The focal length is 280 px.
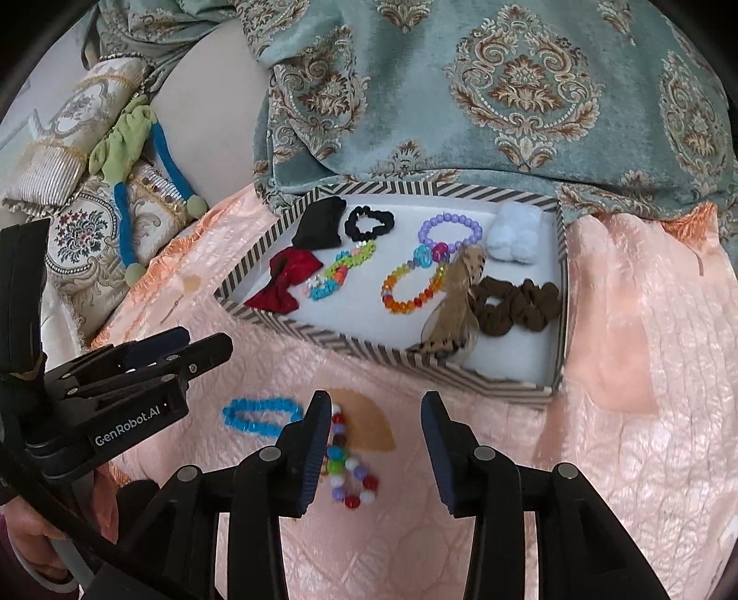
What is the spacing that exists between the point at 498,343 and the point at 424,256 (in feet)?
0.383

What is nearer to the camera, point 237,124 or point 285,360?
point 285,360

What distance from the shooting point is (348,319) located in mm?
256

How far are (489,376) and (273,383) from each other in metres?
0.174

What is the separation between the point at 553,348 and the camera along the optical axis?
172 mm

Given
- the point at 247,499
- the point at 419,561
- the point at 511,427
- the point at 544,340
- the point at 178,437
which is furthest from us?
the point at 178,437

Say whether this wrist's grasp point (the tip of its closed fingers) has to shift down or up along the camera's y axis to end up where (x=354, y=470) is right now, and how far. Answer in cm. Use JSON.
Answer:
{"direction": "down", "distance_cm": 5.5}

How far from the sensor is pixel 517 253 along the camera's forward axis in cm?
22.2

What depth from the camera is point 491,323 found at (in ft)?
0.638

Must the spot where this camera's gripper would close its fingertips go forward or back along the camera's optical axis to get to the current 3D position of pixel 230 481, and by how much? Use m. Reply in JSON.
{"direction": "back", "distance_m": 0.061}

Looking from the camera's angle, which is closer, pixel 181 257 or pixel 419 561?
pixel 419 561

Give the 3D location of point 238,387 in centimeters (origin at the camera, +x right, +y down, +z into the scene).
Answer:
(-12.3, 5.5, 23.7)

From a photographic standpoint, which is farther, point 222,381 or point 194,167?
point 194,167

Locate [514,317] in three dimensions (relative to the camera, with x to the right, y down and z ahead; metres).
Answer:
(0.105, -0.007, 0.191)

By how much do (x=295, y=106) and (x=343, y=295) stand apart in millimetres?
334

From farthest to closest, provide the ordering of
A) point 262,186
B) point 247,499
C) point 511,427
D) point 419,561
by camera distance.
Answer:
point 262,186 > point 511,427 > point 419,561 > point 247,499

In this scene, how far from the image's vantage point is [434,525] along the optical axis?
5.34 inches

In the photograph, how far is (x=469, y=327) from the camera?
173 millimetres

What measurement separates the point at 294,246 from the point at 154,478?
306mm

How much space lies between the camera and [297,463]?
75mm

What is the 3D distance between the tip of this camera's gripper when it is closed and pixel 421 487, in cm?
7.3

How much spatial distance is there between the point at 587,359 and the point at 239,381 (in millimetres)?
287

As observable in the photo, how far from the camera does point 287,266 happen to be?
0.300m

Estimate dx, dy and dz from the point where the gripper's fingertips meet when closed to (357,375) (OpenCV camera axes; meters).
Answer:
(-0.012, 0.000, 0.090)

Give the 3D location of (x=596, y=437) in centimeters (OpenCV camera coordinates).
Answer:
(14.7, 7.2, 13.3)

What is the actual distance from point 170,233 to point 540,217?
84.8 cm

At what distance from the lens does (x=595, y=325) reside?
165mm
